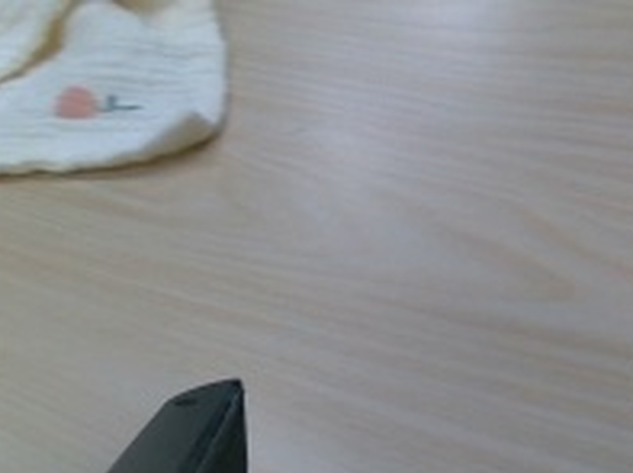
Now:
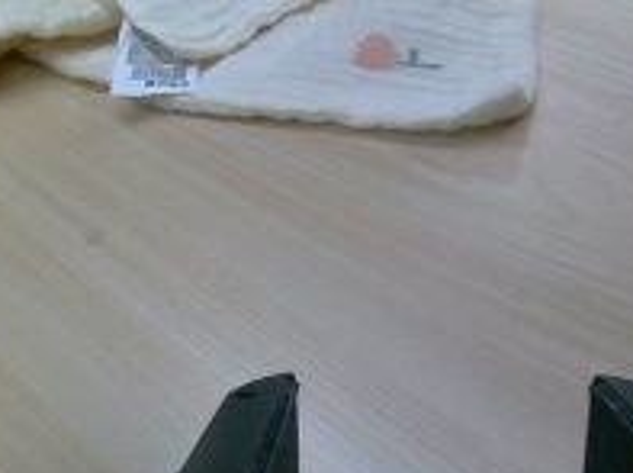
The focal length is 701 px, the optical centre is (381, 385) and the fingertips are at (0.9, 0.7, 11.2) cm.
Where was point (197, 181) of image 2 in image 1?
out of view
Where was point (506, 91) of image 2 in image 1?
[182, 118]
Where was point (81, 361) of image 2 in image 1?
out of view
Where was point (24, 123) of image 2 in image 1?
out of view
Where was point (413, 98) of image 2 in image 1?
[108, 138]
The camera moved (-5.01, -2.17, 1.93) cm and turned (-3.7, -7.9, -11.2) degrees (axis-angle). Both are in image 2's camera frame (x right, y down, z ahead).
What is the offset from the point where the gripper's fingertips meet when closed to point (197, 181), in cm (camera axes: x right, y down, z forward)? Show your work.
In image 1: out of view, so can't triangulate
Estimated depth ≈ 21.6 cm
Right of the camera = (x - centre x) * depth / focal length = (197 - 381) * 21.6 / 701 = -5.7 cm
Down from the camera = (y - centre y) * depth / focal length = (181 - 385) * 21.6 / 701 = -6.3 cm
Offset = (right, down, depth) - fingertips = (-5.7, -6.3, 21.6) - (0.9, 0.7, 11.2) = (-6.6, -7.0, 10.4) cm
Between the fingers? no
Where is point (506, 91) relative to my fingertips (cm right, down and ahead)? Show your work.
In image 1: (182, 118)
Lens distortion: small
Corrected for the turn = (182, 118) rotated by (3.7, 7.9, 11.2) degrees = (338, 47)
Parallax in x = 338 - 506 = -168 px
Pixels from centre = 338 - 381 = -43 px
Depth = (focal length * move right - pixels from centre * move ahead) / parallax = (701 * (-5.01) - (-43) * 1.93) / (-168) = (-3512.01 - (-82.99)) / (-168) = -3429.02 / (-168) = 20.4 cm
Right of the camera = (x - centre x) * depth / focal length = (506 - 381) * 20.4 / 701 = 3.6 cm
Down from the camera = (y - centre y) * depth / focal length = (91 - 385) * 20.4 / 701 = -8.6 cm
Offset = (right, down, depth) - fingertips = (3.6, -8.6, 20.4) - (0.9, 0.7, 11.2) = (2.7, -9.3, 9.2) cm
Between the fingers? no
